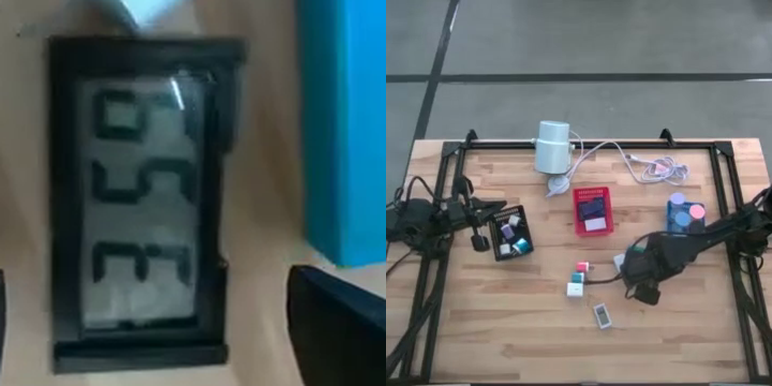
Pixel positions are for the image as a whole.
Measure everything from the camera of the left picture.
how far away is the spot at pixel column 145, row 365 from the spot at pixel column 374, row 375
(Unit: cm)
4.7 cm.
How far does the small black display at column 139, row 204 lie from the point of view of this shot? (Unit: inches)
4.3 in.
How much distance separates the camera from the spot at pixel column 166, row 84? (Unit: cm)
10.5 cm.
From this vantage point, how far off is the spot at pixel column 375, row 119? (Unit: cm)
11.3 cm.
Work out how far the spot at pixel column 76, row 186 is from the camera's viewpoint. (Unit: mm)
106 mm.
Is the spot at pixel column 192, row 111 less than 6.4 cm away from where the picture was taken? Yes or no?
No.
